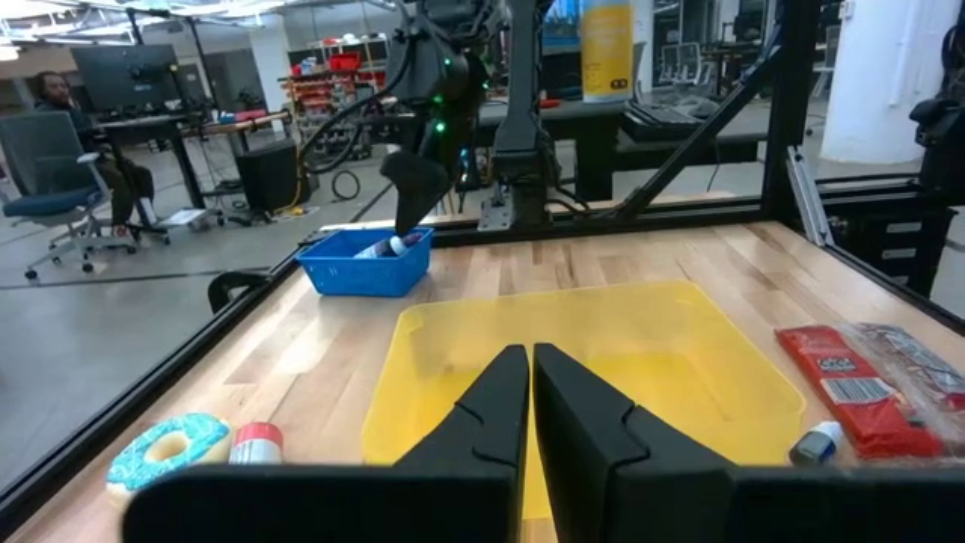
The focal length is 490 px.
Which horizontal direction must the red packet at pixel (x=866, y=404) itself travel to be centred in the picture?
left
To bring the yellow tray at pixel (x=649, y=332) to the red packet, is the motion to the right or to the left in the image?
right
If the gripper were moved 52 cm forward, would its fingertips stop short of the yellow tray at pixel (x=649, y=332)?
No.
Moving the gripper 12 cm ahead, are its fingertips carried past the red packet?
No.
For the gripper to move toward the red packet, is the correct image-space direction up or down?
down
